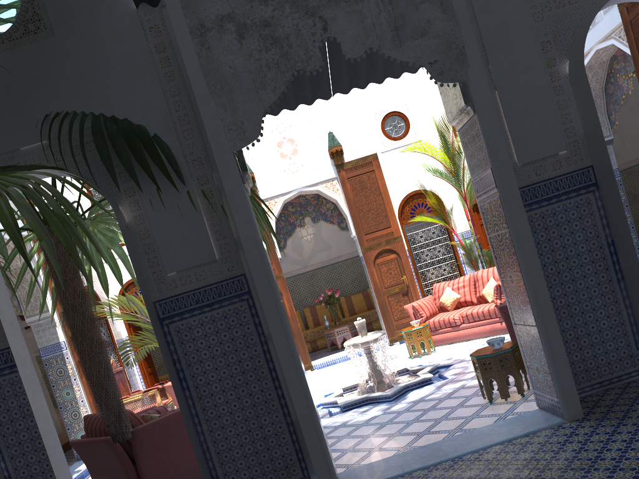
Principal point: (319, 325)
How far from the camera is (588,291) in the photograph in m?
2.77

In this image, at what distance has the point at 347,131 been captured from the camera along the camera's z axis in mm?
7248

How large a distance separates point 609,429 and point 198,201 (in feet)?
6.94

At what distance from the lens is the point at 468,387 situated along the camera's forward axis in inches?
158

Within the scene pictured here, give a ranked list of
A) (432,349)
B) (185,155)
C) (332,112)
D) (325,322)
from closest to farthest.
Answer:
(185,155) → (432,349) → (332,112) → (325,322)

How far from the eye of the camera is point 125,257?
13.4 feet

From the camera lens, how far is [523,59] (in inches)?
106

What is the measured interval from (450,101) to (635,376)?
1.67 metres

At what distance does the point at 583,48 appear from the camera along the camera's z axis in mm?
2568

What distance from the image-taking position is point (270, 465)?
2.75 m

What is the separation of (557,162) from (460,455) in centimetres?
153

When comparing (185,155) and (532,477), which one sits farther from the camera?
(185,155)

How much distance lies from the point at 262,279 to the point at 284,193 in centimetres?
508

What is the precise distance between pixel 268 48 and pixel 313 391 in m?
4.02

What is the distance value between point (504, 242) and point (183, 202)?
5.06ft

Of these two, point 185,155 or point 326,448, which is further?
point 185,155

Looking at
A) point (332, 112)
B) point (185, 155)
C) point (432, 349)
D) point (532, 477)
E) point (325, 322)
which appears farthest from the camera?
point (325, 322)

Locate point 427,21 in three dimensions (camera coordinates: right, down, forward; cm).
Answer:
(47, -133, 239)

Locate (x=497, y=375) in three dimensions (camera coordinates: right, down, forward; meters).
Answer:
(1.10, 0.31, 3.36)

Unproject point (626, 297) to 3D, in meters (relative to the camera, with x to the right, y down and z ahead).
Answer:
(1.56, -0.15, 2.78)

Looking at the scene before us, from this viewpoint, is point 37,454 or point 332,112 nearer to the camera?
point 37,454

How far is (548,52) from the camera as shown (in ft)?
8.87

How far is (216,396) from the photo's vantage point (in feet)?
8.92
